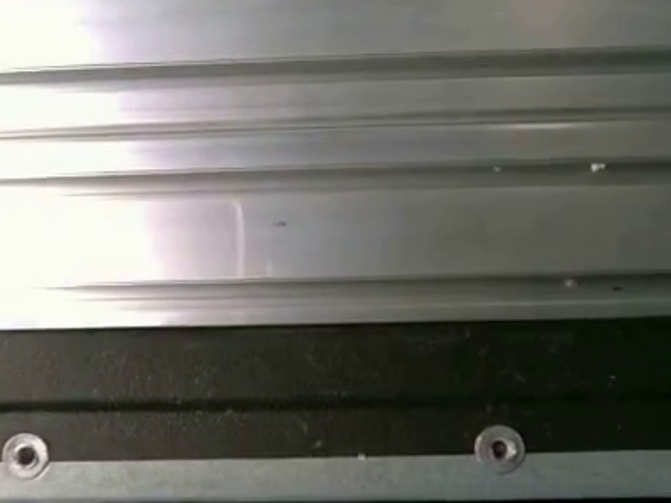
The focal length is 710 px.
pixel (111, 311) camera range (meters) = 0.26
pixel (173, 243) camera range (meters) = 0.26
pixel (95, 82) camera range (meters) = 0.26
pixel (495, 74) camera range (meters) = 0.25
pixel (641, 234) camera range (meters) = 0.25
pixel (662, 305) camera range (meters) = 0.25
